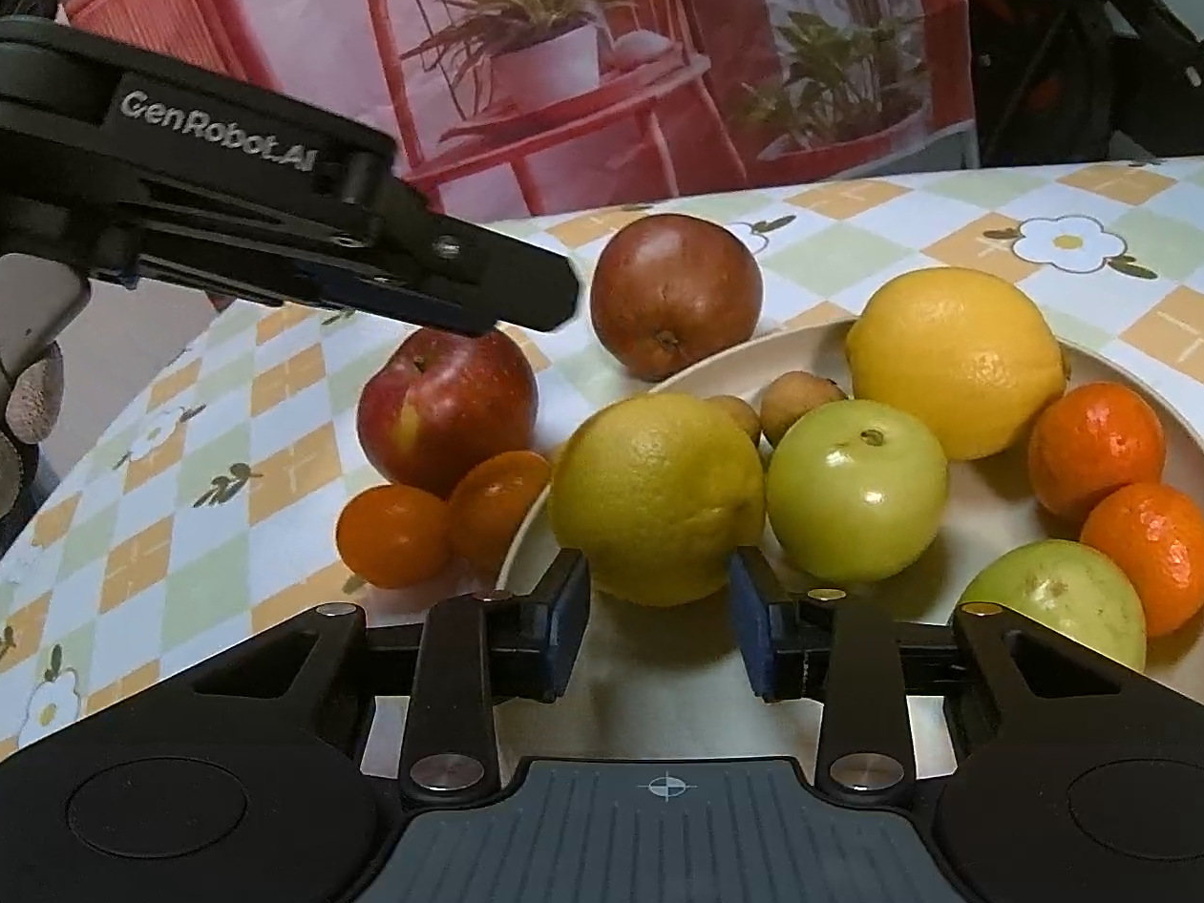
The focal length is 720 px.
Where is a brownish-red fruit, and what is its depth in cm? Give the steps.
Location: (678, 291)
Endpoints: (593, 326), (749, 253)
Size in pixels = √((749 - 593)² + (326 - 253)²) = 172 px
Real size ≈ 6.4 cm
Distance = focal length × real size / size in pixels = 720 × 6.4 / 172 = 26.8 cm
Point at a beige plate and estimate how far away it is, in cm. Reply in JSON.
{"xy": [656, 687], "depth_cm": 17.4}
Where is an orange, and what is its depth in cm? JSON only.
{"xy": [1150, 528], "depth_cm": 12.5}
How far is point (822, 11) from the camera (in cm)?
92.3
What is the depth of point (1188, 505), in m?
0.126
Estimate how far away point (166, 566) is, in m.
0.283
